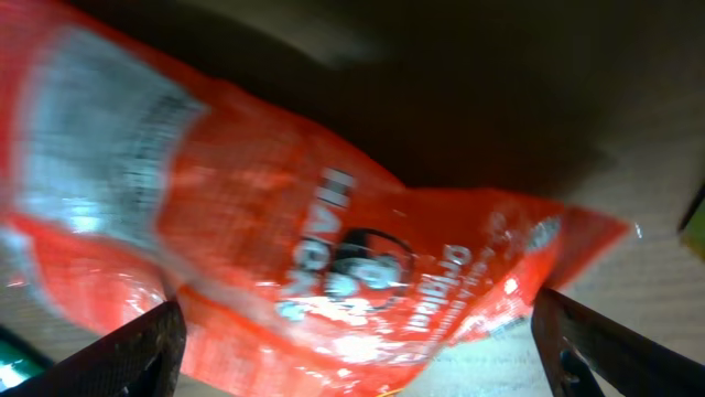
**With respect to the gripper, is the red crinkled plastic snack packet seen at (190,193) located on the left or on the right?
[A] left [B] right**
A

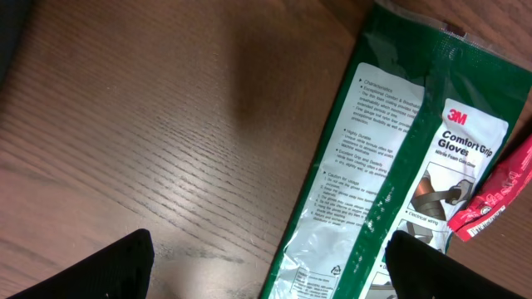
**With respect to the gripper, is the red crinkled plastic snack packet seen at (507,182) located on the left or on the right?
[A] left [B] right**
B

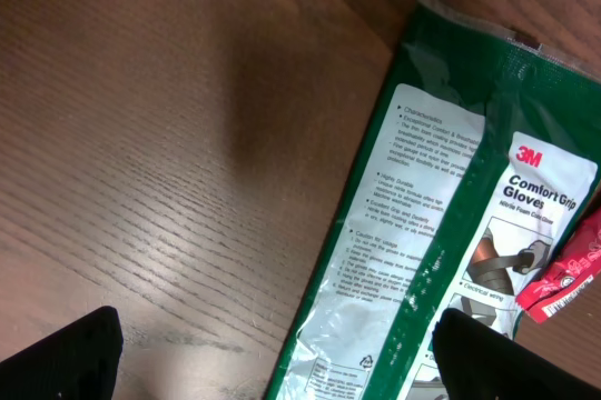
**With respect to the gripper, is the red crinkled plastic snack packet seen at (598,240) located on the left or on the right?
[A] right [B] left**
A

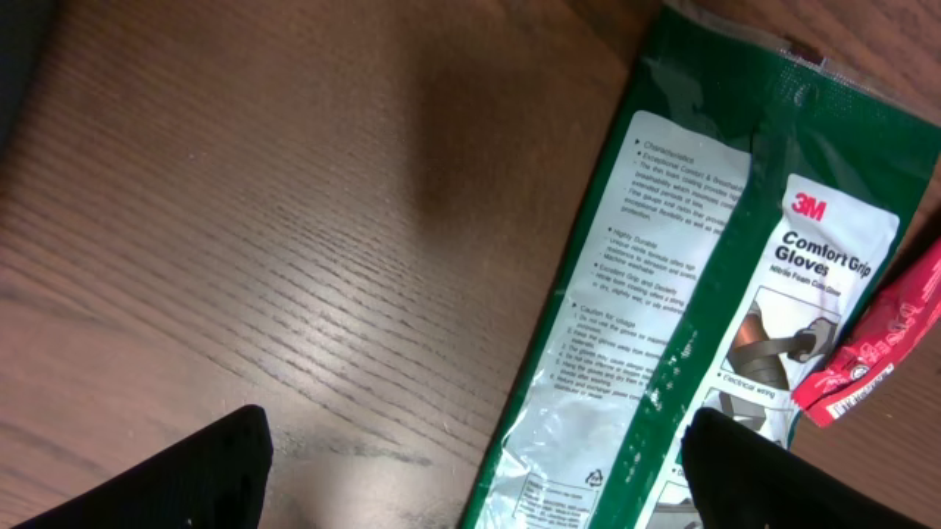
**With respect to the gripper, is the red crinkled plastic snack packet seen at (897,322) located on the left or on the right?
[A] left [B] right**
B

